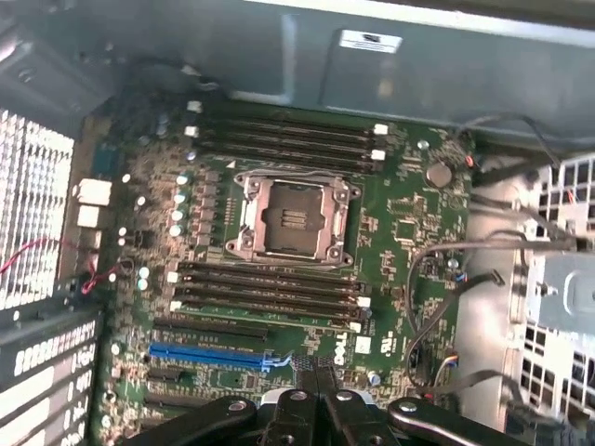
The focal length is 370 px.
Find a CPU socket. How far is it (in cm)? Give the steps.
Position in the image: (294, 211)
Edges: (242, 213), (345, 222)
Size in pixels = sqrt((345 - 242)^2 + (222 - 213)^2) = 103 px
Physical size ≈ 8.4 cm
Depth = focal length * physical size / size in pixels = 370 * 8.4 / 103 = 30.2 cm
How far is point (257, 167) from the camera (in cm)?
30.1
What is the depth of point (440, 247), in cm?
27.0
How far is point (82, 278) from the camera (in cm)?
28.2
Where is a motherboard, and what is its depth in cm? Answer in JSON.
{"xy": [267, 231], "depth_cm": 29.6}
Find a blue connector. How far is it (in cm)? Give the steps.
Position in the image: (177, 352)
Edges: (148, 352), (287, 363)
Size in pixels = sqrt((287 - 148)^2 + (363 - 352)^2) = 139 px
Physical size ≈ 10.9 cm
Depth = focal length * physical size / size in pixels = 370 * 10.9 / 139 = 29.0 cm
